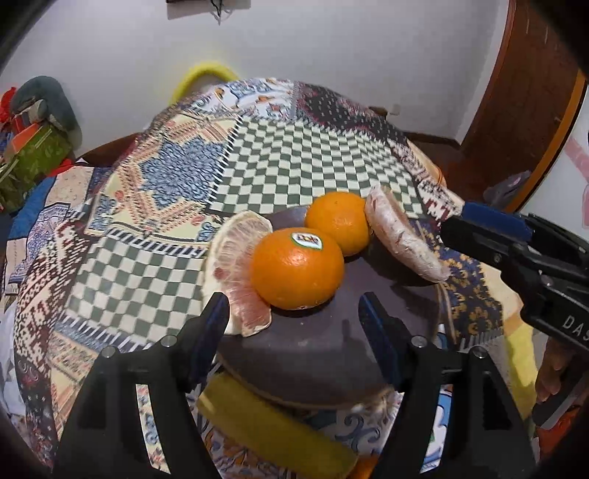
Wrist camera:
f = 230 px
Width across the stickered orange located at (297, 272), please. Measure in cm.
Approx. 6.5 cm
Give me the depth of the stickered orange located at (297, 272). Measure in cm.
Approx. 13.8 cm
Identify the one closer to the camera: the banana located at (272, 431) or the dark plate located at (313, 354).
The banana
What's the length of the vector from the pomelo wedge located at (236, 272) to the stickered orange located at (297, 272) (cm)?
Approx. 5.5 cm
